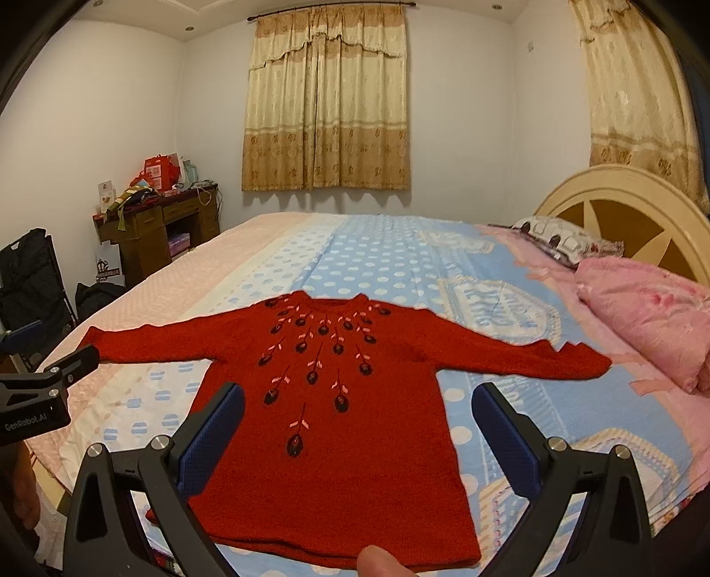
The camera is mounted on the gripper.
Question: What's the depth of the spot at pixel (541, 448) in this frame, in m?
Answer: 0.06m

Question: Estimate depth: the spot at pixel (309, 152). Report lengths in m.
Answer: 1.97m

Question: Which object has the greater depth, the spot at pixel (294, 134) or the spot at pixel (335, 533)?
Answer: the spot at pixel (294, 134)

